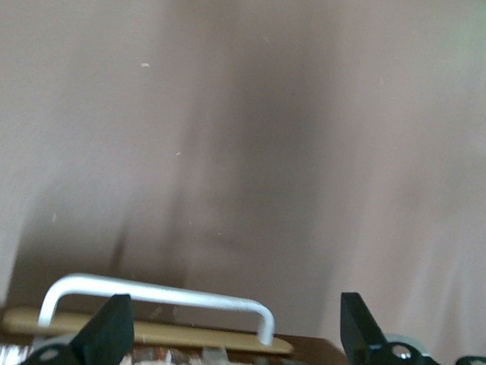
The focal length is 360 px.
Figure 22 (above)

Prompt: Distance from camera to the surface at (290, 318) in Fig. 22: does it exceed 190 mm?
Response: yes

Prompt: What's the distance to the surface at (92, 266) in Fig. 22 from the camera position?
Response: 379 mm

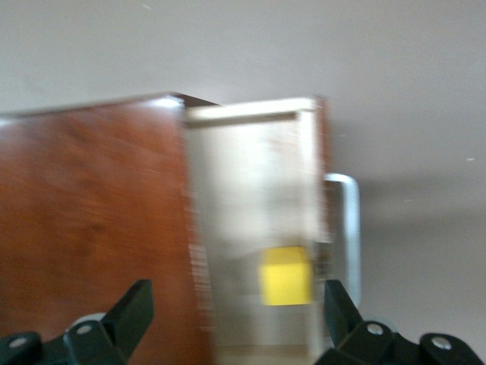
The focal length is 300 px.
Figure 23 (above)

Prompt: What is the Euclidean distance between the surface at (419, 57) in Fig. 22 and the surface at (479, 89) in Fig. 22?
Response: 116 mm

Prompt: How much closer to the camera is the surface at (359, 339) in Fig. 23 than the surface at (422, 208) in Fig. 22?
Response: 399 mm

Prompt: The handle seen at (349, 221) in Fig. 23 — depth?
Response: 467 mm

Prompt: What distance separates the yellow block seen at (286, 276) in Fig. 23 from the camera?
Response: 288 mm

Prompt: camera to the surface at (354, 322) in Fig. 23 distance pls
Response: 112 mm

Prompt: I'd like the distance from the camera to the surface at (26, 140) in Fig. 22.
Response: 360 mm

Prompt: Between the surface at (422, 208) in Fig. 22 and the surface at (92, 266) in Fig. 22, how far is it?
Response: 433 mm

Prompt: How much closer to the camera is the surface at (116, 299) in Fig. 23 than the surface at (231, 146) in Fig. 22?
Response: 113 mm

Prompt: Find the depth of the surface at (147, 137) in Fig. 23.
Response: 266 mm

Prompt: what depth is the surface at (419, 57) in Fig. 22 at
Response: 492 mm

